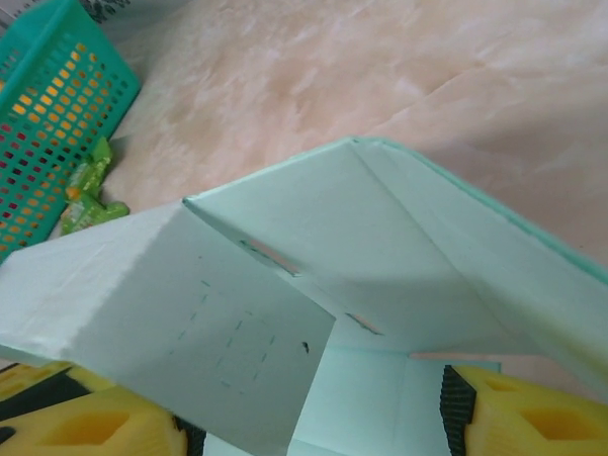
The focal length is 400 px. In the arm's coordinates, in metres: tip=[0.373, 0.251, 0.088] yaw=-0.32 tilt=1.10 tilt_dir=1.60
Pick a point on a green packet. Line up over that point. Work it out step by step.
Green packet: pixel (86, 180)
Spot straight below the gripper: (436, 417)
Error right in the image: about -0.317 m
Error up in the image: about 0.236 m
Image right, in the arm's axes = (cos(yaw), sin(yaw)) = (cos(-0.32), sin(-0.32)) = (0.949, -0.315)
Image up, in the arm's axes = (-sin(yaw), cos(yaw)) = (0.315, 0.949)
Move = error right * image right + error up * image up = -0.317 * (0.949, -0.315) + 0.236 * (0.315, 0.949) = (-0.226, 0.324) m
Goal = tip + move = (0.373, 0.251) + (-0.226, 0.324) = (0.147, 0.575) m
Distance to move = sqrt((-0.226)^2 + 0.324^2) = 0.395 m
Lined up already (within 0.02 m)? 0.395 >= 0.02, so no
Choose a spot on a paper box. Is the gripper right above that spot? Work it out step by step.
Paper box: pixel (172, 299)
Spot straight below the gripper: (436, 417)
Error right in the image: about -0.012 m
Error up in the image: about 0.012 m
Image right, in the arm's axes = (cos(yaw), sin(yaw)) = (cos(-0.32), sin(-0.32)) = (0.949, -0.315)
Image up, in the arm's axes = (-sin(yaw), cos(yaw)) = (0.315, 0.949)
Move = error right * image right + error up * image up = -0.012 * (0.949, -0.315) + 0.012 * (0.315, 0.949) = (-0.008, 0.015) m
Goal = tip + move = (0.373, 0.251) + (-0.008, 0.015) = (0.365, 0.266) m
Distance to move = sqrt((-0.008)^2 + 0.015^2) = 0.017 m
Lined up (within 0.02 m)? 0.017 < 0.02, so yes
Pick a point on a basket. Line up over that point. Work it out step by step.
Basket: pixel (68, 92)
Spot straight below the gripper: (436, 417)
Error right in the image: about -0.307 m
Error up in the image: about 0.311 m
Image right, in the arm's axes = (cos(yaw), sin(yaw)) = (cos(-0.32), sin(-0.32)) = (0.949, -0.315)
Image up, in the arm's axes = (-sin(yaw), cos(yaw)) = (0.315, 0.949)
Move = error right * image right + error up * image up = -0.307 * (0.949, -0.315) + 0.311 * (0.315, 0.949) = (-0.193, 0.392) m
Goal = tip + move = (0.373, 0.251) + (-0.193, 0.392) = (0.180, 0.643) m
Distance to move = sqrt((-0.193)^2 + 0.392^2) = 0.437 m
Lined up already (within 0.02 m)? 0.437 >= 0.02, so no
